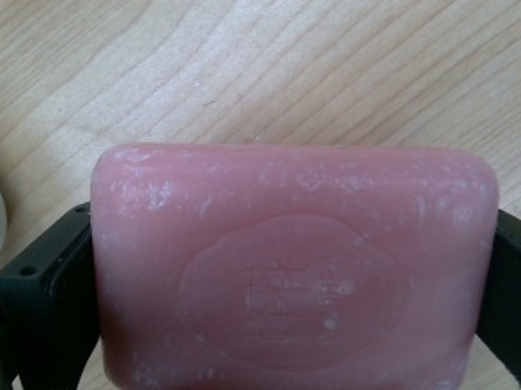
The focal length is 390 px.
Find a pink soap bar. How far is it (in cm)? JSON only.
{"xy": [293, 259], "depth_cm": 7.0}
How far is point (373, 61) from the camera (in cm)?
11.2
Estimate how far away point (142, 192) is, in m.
0.068
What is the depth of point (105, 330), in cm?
7.8
